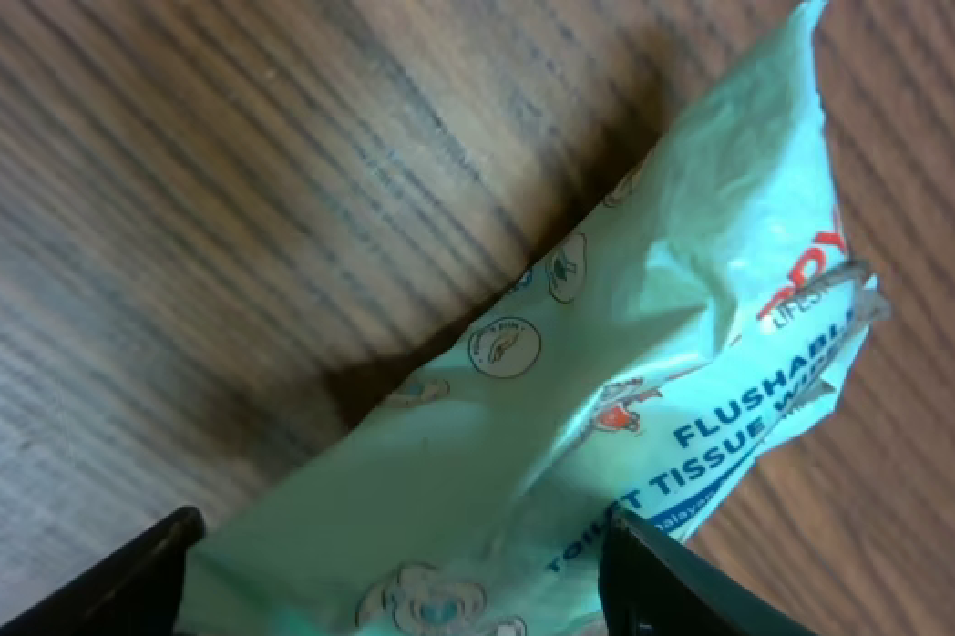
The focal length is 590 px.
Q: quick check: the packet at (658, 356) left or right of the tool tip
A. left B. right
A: B
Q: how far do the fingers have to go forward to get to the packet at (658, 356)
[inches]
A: 0.3 inches.
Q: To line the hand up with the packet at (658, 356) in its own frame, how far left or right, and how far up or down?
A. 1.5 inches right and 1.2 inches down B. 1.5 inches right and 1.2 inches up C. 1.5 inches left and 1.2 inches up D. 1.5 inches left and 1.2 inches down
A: B
